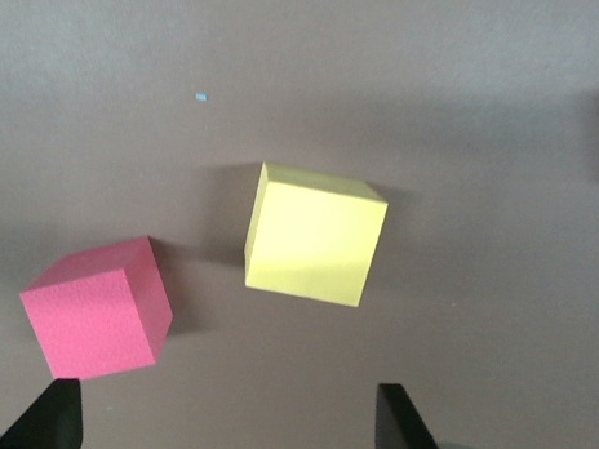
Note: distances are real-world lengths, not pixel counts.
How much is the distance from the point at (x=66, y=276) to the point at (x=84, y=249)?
Approx. 0.049 m

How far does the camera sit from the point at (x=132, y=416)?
Approx. 0.353 m

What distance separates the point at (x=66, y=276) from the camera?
Approx. 0.269 m

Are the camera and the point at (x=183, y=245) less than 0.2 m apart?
No

